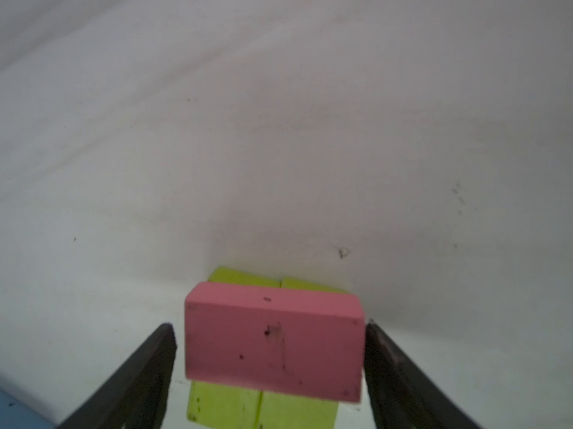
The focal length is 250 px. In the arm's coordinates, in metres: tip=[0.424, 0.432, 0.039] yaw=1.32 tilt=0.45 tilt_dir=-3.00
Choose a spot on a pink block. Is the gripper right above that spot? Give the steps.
Pink block: pixel (274, 342)
Spot straight below the gripper: (264, 337)
Gap right in the image ≈ 0.005 m
Gap up in the image ≈ 0.004 m
Image right, in the arm's axes = (cos(yaw), sin(yaw)) = (cos(1.32), sin(1.32)) = (0.248, 0.969)
Image up, in the arm's axes = (-sin(yaw), cos(yaw)) = (-0.969, 0.248)
Move = gap right × image right + gap up × image up = 0.005 × (0.248, 0.969) + 0.004 × (-0.969, 0.248) = (-0.003, 0.006) m
Target = tip + move = (0.424, 0.432) + (-0.003, 0.006) = (0.421, 0.438) m
Length of the move = √((-0.003)² + 0.006²) = 0.007 m
Lined up (within 0.02 m)? 0.007 < 0.02, so yes
